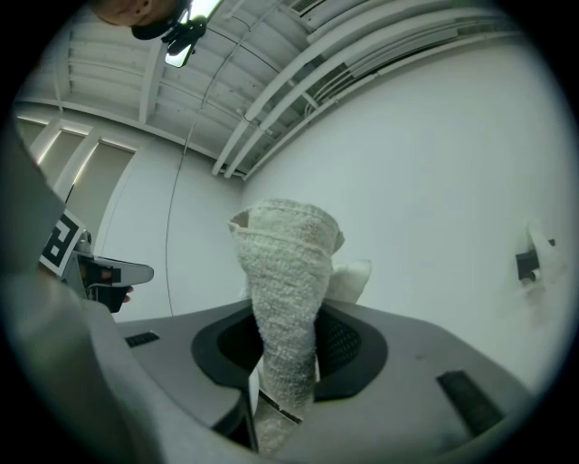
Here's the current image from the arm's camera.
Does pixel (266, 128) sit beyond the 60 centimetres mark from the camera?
yes
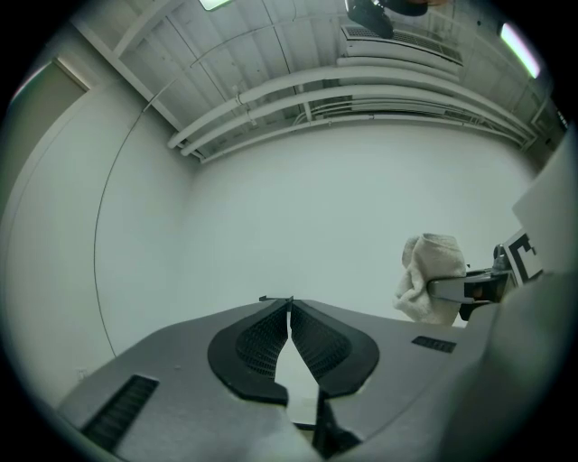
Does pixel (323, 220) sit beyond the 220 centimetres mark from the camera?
no
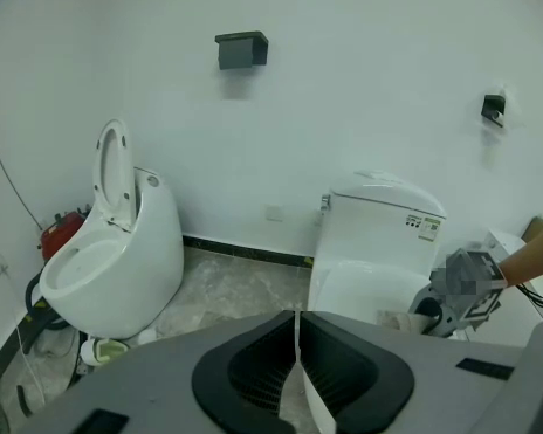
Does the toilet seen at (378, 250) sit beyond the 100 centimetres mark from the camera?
no
